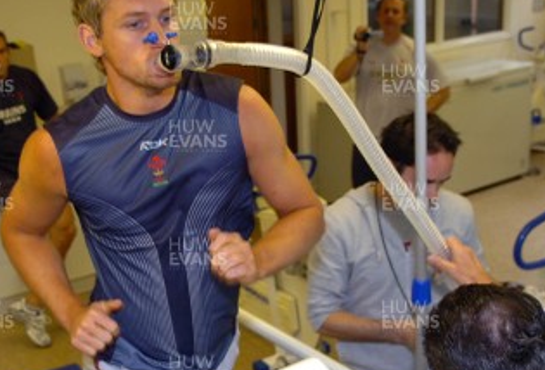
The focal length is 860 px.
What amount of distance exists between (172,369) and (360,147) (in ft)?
2.17

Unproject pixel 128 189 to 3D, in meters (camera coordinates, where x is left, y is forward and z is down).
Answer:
(0.30, 1.80, 0.01)

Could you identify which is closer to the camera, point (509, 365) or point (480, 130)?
point (509, 365)

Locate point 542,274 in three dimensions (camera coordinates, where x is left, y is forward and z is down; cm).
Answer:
(-154, 503, 51)

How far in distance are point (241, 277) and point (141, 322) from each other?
341 mm

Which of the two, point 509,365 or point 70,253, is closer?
point 509,365

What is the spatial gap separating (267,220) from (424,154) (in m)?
2.12

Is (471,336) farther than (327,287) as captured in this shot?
No

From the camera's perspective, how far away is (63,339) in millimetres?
4858

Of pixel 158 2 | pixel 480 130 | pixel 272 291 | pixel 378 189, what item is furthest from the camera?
pixel 480 130

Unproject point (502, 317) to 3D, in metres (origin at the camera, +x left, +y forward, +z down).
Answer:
(-0.37, 1.41, 0.21)

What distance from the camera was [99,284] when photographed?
1.97 metres

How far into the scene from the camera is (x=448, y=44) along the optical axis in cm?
733

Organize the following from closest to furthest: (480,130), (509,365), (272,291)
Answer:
(509,365)
(272,291)
(480,130)

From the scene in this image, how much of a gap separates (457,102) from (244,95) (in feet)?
16.3

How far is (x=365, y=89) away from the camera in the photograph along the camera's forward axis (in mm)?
5547

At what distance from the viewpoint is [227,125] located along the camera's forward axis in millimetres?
1875

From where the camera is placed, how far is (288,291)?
157 inches

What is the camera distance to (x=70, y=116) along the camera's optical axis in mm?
1825

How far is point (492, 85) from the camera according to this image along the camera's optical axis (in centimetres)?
683

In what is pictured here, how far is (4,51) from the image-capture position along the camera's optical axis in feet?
15.3

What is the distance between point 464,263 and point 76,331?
2.86 feet

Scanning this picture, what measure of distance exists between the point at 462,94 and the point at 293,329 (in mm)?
3288
